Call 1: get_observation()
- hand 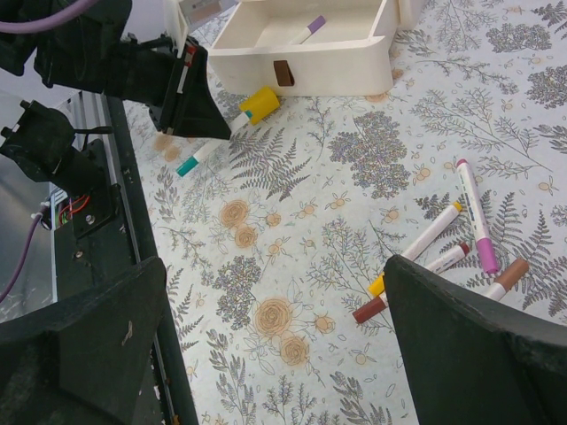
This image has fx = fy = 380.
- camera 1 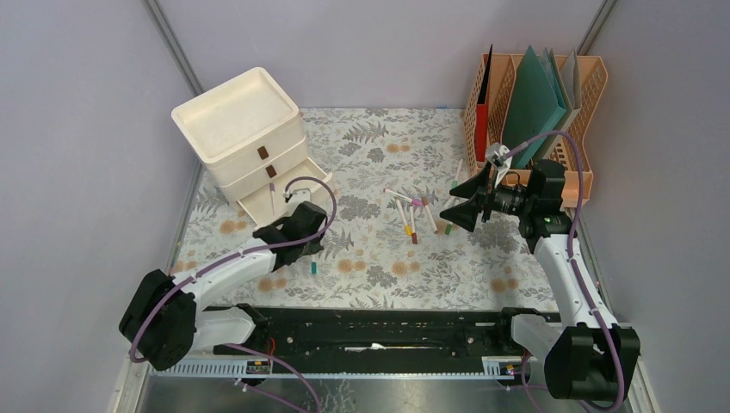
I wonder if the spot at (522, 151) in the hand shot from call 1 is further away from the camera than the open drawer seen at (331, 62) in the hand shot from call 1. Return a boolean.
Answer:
False
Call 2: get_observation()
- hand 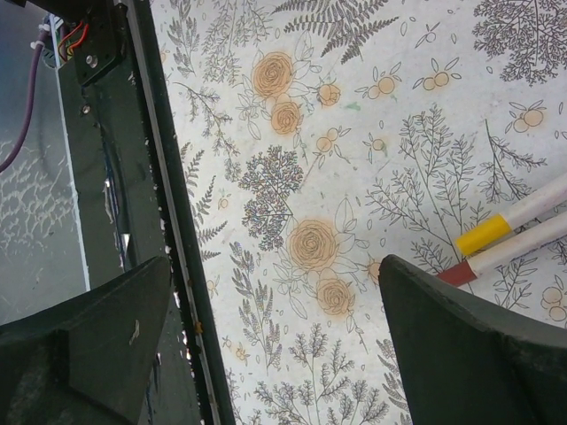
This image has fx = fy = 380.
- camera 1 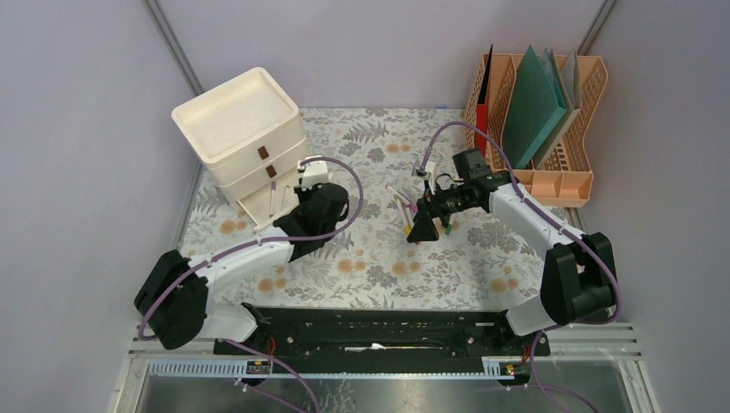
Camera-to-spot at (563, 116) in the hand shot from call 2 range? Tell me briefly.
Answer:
Somewhere near 22.5 centimeters.
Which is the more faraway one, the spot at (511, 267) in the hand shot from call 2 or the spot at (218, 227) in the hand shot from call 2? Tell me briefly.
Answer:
the spot at (218, 227) in the hand shot from call 2
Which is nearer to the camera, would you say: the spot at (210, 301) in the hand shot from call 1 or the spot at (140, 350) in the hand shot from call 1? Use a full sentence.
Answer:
The spot at (140, 350) in the hand shot from call 1 is the nearer one.
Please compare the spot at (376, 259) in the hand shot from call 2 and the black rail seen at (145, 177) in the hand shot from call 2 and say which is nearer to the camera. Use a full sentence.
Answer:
The nearer one is the spot at (376, 259) in the hand shot from call 2.
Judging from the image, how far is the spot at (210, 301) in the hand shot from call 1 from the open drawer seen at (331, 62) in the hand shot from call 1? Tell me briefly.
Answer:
Looks like 32.1 centimeters.
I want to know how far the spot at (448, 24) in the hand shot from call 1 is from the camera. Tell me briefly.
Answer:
51.7 centimeters.
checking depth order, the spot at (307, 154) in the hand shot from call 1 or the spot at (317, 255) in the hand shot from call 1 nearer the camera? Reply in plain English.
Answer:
Should be the spot at (317, 255) in the hand shot from call 1.
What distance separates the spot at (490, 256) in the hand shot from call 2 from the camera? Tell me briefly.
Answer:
I'd say 22.7 centimeters.
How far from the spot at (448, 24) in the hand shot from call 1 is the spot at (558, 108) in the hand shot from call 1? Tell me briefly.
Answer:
The distance is about 19.7 centimeters.
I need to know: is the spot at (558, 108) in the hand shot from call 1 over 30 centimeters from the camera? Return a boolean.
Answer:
True
